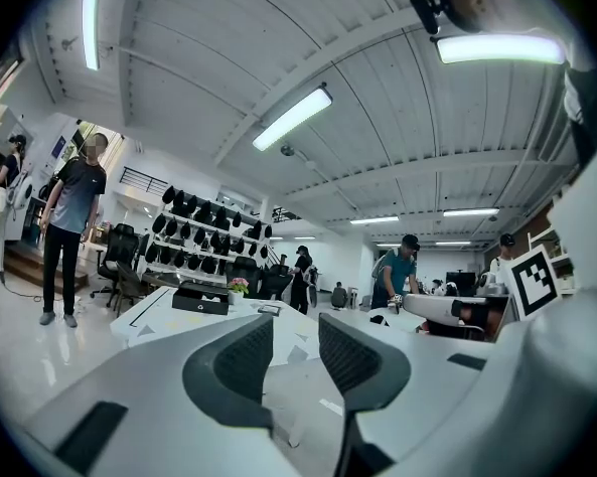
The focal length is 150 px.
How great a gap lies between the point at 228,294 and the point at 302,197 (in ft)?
10.24

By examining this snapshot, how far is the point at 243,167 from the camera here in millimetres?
2985

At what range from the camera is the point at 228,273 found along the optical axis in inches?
74.22

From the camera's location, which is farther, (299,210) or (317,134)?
(299,210)

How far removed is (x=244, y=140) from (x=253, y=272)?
2.14m

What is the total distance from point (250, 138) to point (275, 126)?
0.89 m

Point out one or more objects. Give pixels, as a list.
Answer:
- box (200, 299)

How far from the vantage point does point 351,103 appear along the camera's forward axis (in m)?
1.34

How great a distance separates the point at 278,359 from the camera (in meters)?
0.38

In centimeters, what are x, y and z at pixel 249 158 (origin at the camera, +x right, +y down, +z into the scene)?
(-94.6, -154.7, 265.7)

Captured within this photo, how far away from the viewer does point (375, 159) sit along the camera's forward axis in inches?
83.91

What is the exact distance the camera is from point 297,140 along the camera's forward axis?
2.08 metres

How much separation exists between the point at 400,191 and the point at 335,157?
1.59 meters

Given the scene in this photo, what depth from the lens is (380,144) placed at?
71.77 inches

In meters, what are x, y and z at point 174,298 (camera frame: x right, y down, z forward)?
(-0.495, 0.241, 0.485)

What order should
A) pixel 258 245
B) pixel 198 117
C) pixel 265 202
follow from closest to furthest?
pixel 198 117 < pixel 258 245 < pixel 265 202

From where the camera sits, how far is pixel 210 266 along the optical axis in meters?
2.11

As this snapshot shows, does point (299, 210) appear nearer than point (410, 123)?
No
